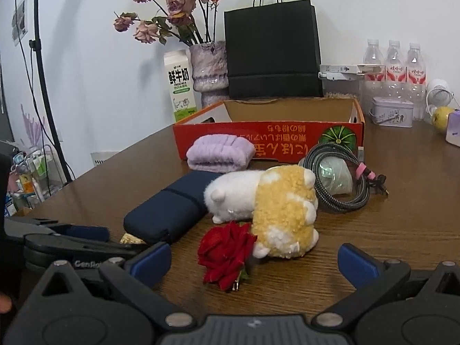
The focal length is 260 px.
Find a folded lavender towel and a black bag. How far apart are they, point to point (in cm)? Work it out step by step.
Folded lavender towel: pixel (220, 155), depth ≈ 37.6 cm
Black bag: pixel (272, 50), depth ≈ 60.6 cm
Offset in the image plane ≈ 32.3 cm
Depth offset = 60.6 - 37.6 = 23.0 cm
Distance = √(offset in the image plane² + depth offset²) = √(32.3² + 23.0²) = 39.7 cm
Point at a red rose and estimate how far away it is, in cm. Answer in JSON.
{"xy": [227, 253], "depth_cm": 19.1}
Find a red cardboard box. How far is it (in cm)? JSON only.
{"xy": [268, 139], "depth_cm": 39.7}
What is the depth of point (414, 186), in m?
0.308
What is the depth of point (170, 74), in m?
0.672
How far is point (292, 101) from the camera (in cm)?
57.4
